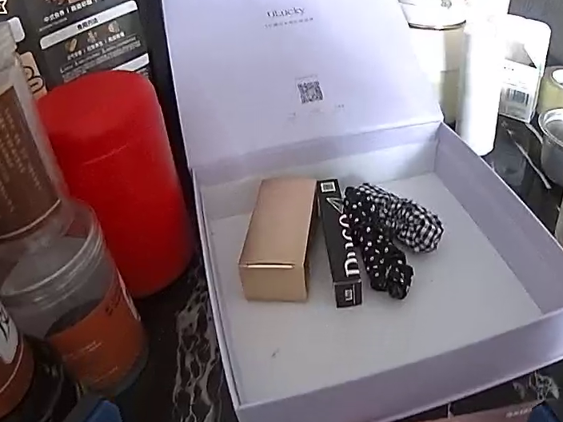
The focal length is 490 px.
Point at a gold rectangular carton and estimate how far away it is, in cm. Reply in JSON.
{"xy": [277, 240], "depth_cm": 33.6}
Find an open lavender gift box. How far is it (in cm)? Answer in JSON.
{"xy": [401, 380], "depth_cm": 24.9}
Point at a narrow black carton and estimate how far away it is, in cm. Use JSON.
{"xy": [341, 252], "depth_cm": 34.2}
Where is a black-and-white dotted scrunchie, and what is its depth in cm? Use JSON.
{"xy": [393, 228], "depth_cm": 37.2}
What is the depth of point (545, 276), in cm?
31.4
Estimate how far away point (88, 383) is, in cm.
27.5
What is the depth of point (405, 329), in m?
0.32
